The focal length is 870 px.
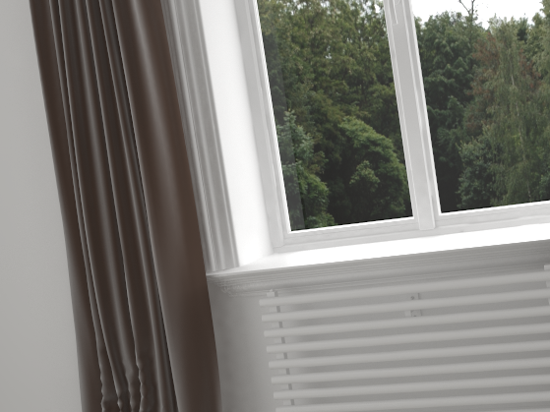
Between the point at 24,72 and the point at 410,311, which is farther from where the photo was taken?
the point at 24,72

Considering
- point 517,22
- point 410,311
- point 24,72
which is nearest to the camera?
point 410,311

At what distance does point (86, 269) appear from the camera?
2816mm

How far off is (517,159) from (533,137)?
9 cm

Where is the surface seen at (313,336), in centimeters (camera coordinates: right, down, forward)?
(12, 40, 269)

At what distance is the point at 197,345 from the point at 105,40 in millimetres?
971

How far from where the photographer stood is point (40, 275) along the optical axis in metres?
3.03

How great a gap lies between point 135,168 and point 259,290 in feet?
1.74

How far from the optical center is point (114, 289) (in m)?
2.78

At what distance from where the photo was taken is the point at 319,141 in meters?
3.00

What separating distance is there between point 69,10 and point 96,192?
565mm

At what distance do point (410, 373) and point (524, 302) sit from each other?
384mm

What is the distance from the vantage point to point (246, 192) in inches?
115

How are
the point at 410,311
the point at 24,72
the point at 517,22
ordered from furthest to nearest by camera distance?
the point at 24,72 > the point at 517,22 > the point at 410,311

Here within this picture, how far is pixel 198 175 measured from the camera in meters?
2.77

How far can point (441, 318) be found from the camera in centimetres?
242

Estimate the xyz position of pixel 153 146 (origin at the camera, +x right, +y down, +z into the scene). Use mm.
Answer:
(-363, -181, 2676)

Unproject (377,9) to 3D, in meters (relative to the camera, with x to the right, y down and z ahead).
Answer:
(0.34, -0.65, 2.88)

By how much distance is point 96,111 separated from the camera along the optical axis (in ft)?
8.98

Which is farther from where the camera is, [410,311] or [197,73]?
[197,73]

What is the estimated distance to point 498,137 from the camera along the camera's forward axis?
2.77 metres

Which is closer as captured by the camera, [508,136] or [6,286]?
[508,136]

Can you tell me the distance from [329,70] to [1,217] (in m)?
1.22
